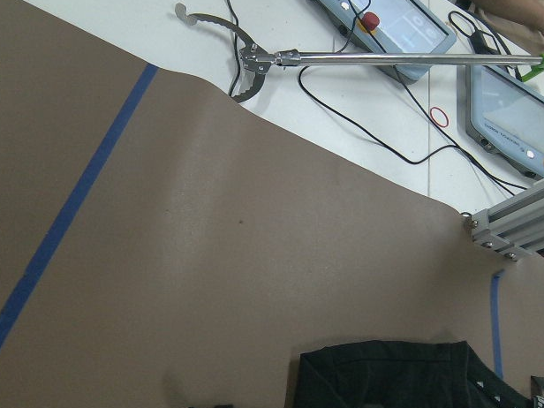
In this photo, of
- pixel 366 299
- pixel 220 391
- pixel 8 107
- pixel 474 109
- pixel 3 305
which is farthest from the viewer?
pixel 474 109

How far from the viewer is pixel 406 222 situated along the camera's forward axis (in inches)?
16.50

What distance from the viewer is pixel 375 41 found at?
2.245 ft

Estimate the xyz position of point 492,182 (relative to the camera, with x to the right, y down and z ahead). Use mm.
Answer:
(375, -37, 701)

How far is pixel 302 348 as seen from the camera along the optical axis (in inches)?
12.35

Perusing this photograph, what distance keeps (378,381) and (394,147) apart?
1.316 feet

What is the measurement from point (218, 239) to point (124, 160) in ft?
0.314

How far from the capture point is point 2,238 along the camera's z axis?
0.260 meters

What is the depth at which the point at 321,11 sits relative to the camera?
0.710 meters

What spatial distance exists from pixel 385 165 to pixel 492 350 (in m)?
0.296

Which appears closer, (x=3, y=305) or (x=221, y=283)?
(x=3, y=305)

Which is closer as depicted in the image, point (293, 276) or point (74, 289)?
point (74, 289)

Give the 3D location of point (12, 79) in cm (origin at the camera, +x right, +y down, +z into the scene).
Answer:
(-19.7, -9.4, 30.9)

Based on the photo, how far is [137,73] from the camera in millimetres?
360

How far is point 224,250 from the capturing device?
12.65 inches

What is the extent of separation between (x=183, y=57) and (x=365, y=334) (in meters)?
0.404

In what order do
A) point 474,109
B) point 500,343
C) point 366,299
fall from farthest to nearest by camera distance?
point 474,109
point 500,343
point 366,299

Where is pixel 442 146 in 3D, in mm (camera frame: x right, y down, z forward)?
(283, -96, 686)

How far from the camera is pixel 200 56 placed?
1.798 feet

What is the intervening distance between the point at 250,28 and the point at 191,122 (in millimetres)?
321

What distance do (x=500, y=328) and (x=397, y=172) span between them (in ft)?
0.886

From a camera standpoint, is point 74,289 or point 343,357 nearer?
point 74,289

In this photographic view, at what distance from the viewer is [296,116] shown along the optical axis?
1.892ft
